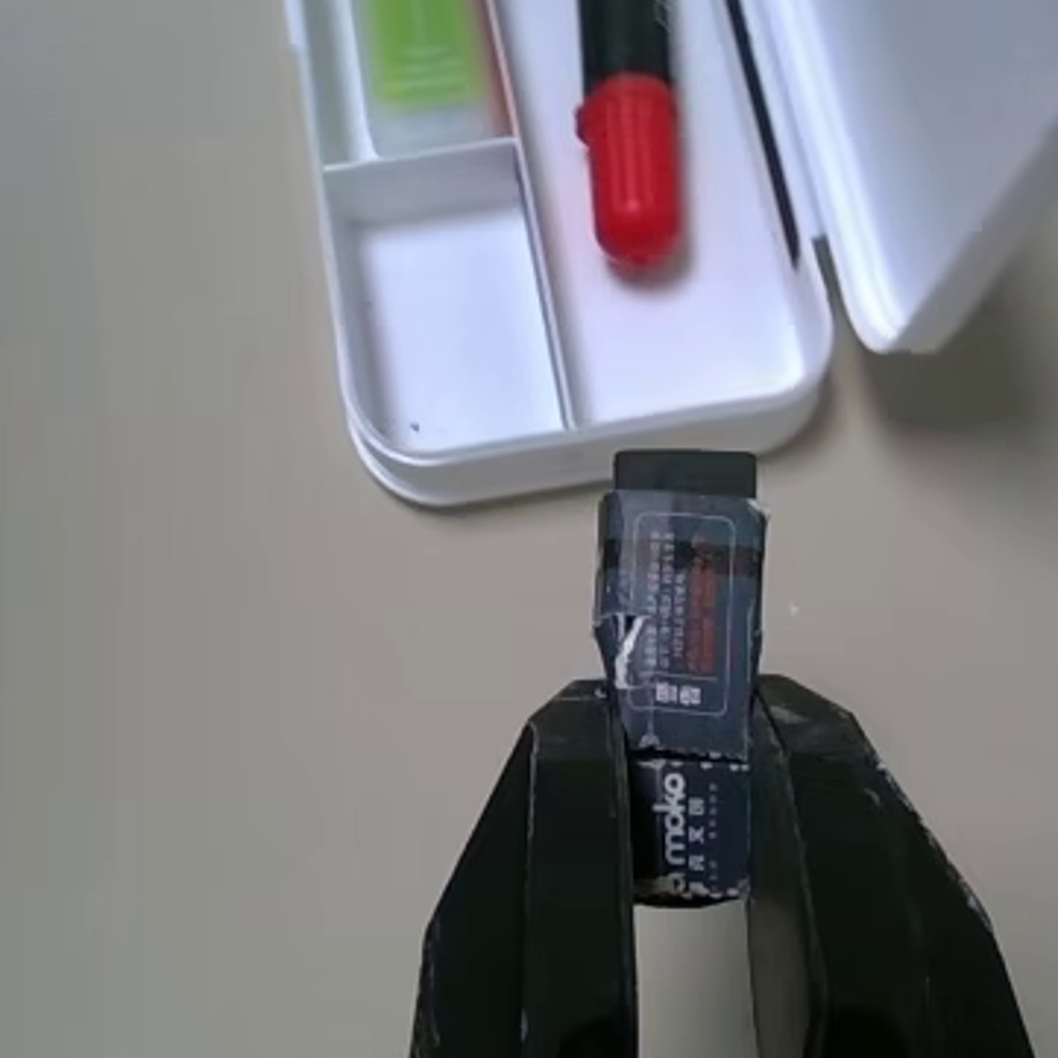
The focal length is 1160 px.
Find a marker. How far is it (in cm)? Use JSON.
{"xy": [628, 109], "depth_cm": 20.9}
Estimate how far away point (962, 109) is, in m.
0.164
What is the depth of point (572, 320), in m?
0.210
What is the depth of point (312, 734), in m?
0.195
